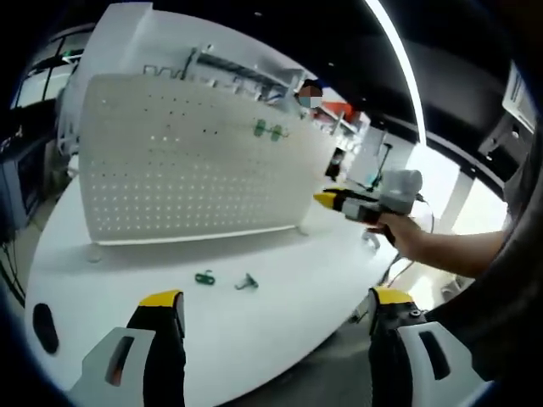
### between point [147, 188] and point [181, 239] which is further from camera
point [181, 239]

### between point [271, 164] and point [131, 278] which is further from camera
point [271, 164]

### between point [198, 209] and point [327, 103] which is further from camera
point [327, 103]

### Give me the range from the camera to point [207, 61].
169.6 centimeters

